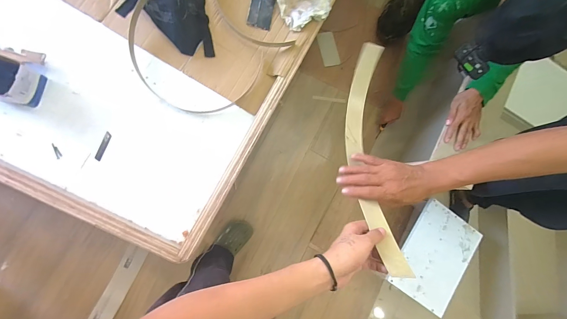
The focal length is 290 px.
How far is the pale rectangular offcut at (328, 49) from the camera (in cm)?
142.9
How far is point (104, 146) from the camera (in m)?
0.815
